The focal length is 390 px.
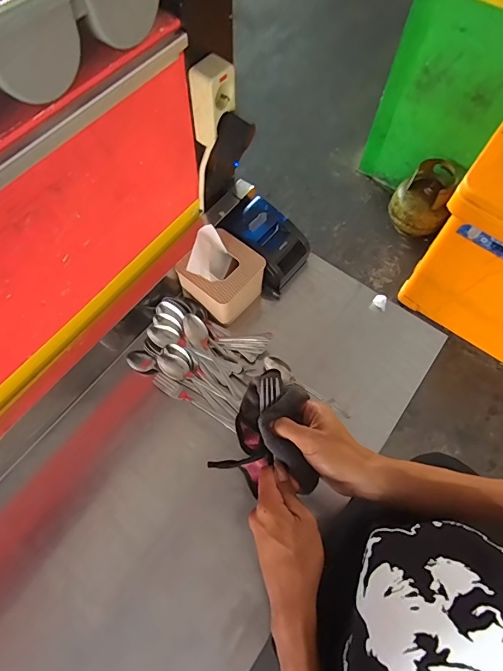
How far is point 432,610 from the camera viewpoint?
0.864 ft

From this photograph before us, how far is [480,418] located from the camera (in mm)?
1613

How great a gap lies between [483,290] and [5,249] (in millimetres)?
1537

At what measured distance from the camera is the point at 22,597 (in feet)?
1.949

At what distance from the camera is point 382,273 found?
184.5 cm

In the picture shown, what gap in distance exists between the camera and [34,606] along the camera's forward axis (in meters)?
0.590

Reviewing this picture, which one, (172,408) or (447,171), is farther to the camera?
(447,171)

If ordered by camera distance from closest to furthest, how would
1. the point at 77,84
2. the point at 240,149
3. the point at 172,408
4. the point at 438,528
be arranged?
the point at 438,528
the point at 77,84
the point at 240,149
the point at 172,408

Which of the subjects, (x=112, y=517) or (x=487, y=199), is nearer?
(x=112, y=517)

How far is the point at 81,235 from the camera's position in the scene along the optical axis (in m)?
0.559

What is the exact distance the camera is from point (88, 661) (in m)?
0.566

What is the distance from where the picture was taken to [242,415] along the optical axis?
460 mm

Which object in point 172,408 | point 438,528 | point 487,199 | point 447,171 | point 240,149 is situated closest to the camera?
point 438,528

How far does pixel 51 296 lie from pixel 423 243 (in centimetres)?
181.7

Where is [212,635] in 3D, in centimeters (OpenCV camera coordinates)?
(-5.7, 43.5, 57.2)

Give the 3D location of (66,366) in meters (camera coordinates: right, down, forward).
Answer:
(-0.311, 0.053, 0.664)

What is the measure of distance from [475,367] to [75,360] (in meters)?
1.624

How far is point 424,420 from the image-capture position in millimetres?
1604

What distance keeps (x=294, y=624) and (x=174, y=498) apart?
13.73 inches

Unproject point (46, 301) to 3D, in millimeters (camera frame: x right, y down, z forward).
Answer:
(-295, -48, 569)

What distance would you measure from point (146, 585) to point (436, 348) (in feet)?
2.176

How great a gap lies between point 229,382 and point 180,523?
0.241 meters
